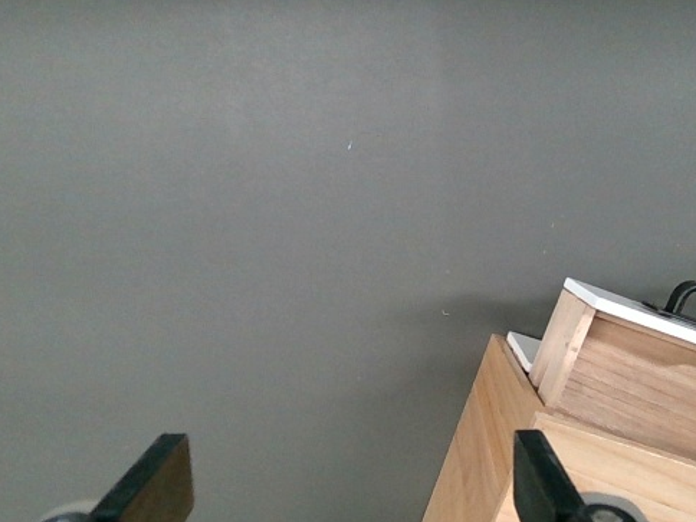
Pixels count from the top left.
Operator: Could you estimate how far pixel column 36, row 216 is from the camera? [inches]
Robot: Roughly 24.6 inches.
Operator: Could you estimate how far pixel column 456, row 488 is from the camera? [inches]
Robot: Roughly 21.4 inches.
Operator: Could you estimate how far pixel column 600, row 483 is from the camera? [inches]
Robot: Roughly 15.5 inches.
Operator: Could you estimate how far pixel column 154, row 140 is from the camera? [inches]
Robot: Roughly 23.6 inches.
Operator: Could you estimate how far pixel column 370, row 272 is from the camera? [inches]
Robot: Roughly 23.6 inches.
Operator: Could you estimate how far pixel column 272, row 5 is from the camera? [inches]
Robot: Roughly 22.1 inches.
Operator: In this picture, how far from the camera is pixel column 308, row 259? [inches]
Robot: Roughly 23.8 inches.
Operator: Report the point-to-point distance between pixel column 272, row 5 and pixel column 36, row 216. [inches]
Robot: Roughly 13.4 inches.
